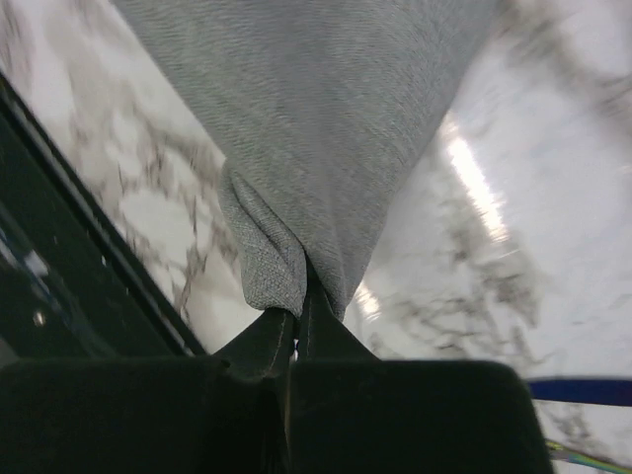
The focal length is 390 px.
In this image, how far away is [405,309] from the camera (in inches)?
9.71

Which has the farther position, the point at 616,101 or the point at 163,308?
the point at 163,308

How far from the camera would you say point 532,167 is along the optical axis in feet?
0.683

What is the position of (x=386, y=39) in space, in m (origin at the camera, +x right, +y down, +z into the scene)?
(0.031, -0.091, 0.176)

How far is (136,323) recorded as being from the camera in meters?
0.281

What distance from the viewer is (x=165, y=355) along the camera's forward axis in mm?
286

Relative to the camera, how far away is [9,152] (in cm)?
25.2

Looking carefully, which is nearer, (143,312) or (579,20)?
(579,20)

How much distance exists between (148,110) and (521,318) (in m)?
0.259

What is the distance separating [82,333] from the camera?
0.289 meters

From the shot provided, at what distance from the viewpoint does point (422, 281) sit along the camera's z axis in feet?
0.784

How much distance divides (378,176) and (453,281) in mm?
99

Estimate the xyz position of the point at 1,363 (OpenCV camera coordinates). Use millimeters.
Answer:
(-257, 101, 311)

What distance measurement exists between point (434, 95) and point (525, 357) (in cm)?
17.4

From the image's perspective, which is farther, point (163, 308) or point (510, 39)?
point (163, 308)

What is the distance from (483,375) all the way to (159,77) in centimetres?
24.0

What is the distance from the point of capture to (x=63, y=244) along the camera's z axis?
0.269 m
